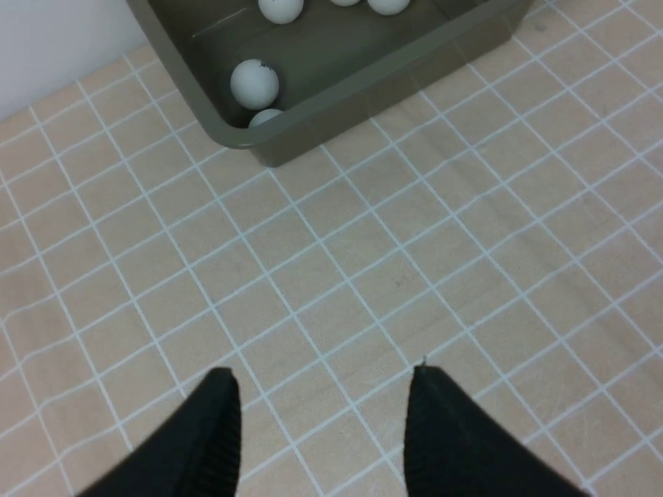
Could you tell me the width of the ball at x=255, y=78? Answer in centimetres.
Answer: Looks like 4 centimetres.
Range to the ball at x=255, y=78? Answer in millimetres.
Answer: Roughly 500 millimetres.
